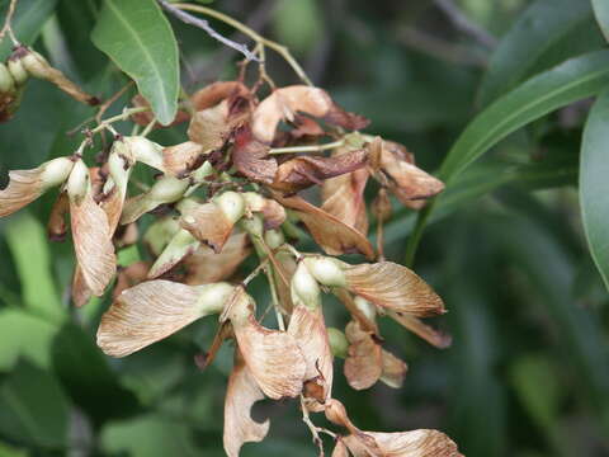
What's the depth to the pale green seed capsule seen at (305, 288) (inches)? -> 10.4in, roughly.
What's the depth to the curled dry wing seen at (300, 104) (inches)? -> 11.7in, roughly.
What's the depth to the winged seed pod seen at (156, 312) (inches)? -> 10.2in, roughly.
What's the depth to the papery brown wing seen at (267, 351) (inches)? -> 10.0in, roughly.
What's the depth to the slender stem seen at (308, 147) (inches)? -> 11.2in, roughly.
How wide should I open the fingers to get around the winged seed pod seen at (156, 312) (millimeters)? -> Close to 10mm.
